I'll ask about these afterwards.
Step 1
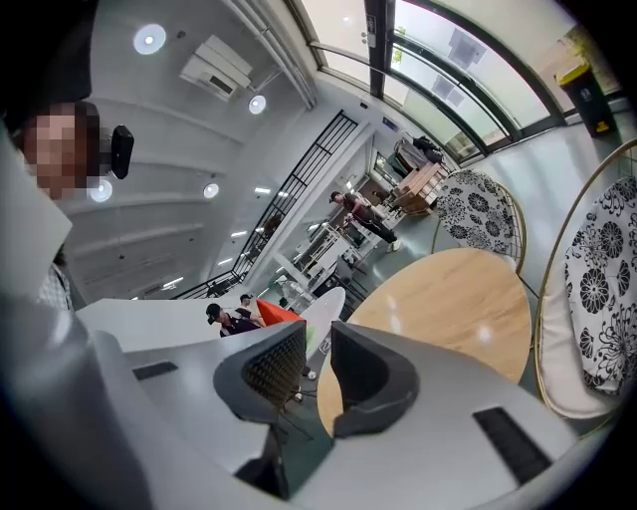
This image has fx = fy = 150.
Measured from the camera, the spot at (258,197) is 5.1 m away.
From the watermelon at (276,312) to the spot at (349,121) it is 5.1 m.
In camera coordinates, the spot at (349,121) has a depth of 3.5 m.
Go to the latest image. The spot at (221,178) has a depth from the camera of 4.1 m.
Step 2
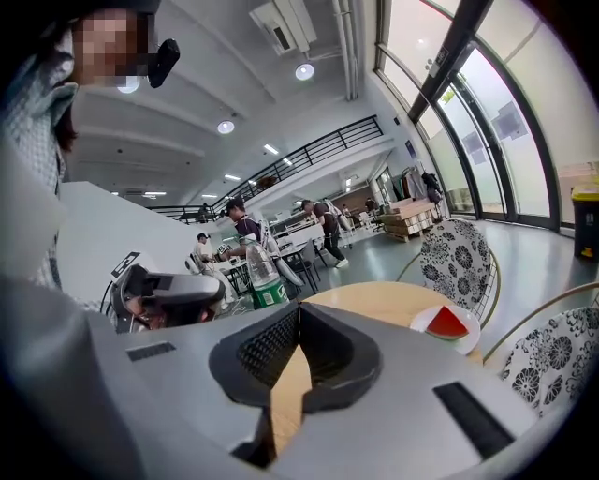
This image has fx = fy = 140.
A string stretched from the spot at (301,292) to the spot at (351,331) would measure 2.3 m.
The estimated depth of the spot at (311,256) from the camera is 2.1 m.
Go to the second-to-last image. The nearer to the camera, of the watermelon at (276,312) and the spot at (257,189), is the watermelon at (276,312).
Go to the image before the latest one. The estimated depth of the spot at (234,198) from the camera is 4.7 m.
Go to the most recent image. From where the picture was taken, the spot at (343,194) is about 5.8 m away.
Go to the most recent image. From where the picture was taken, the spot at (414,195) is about 2.6 m away.
